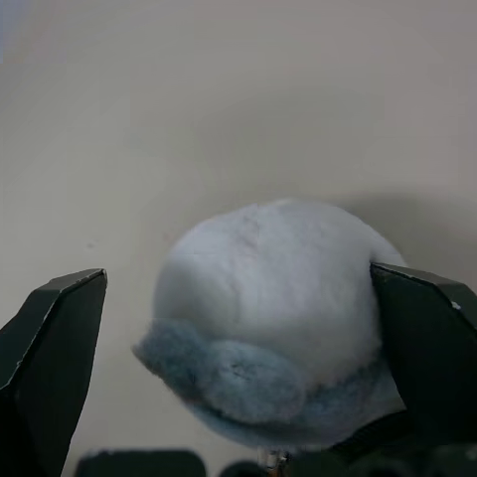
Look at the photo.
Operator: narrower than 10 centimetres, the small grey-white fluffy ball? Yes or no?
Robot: Yes
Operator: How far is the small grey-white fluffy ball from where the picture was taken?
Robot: About 8.3 centimetres
